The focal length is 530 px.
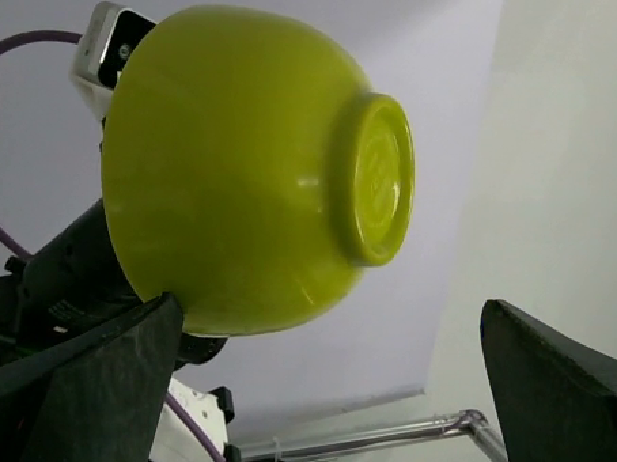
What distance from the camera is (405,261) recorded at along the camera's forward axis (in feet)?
2.85

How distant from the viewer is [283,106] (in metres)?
0.13

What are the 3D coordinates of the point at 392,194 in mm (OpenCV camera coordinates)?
(26, -11, 163)

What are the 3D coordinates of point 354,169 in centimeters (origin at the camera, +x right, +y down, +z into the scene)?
(1.1, -1.5, 13.3)

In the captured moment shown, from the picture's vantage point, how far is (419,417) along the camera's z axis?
104.1 cm

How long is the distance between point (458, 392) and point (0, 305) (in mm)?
921

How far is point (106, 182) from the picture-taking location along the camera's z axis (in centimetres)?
14.4

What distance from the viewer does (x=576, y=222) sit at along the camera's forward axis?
39.70 inches

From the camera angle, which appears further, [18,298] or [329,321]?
[329,321]

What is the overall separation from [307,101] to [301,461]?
0.84 meters

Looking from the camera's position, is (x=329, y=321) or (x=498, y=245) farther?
(x=498, y=245)

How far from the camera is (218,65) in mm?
137

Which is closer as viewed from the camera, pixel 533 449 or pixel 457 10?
pixel 533 449

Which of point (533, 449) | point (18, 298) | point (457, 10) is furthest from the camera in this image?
point (457, 10)

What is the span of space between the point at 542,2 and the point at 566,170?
0.994 feet

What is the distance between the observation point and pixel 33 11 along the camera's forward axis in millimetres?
607

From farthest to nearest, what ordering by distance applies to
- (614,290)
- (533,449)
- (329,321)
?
(614,290) → (329,321) → (533,449)

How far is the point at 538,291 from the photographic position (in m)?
1.04

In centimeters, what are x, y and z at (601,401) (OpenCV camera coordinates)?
(4.4, 2.5, 7.5)

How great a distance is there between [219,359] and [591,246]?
764mm

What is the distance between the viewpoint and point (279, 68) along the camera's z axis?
0.450 ft

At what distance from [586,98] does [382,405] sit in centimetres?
67.7

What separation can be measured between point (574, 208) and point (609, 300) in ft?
0.88
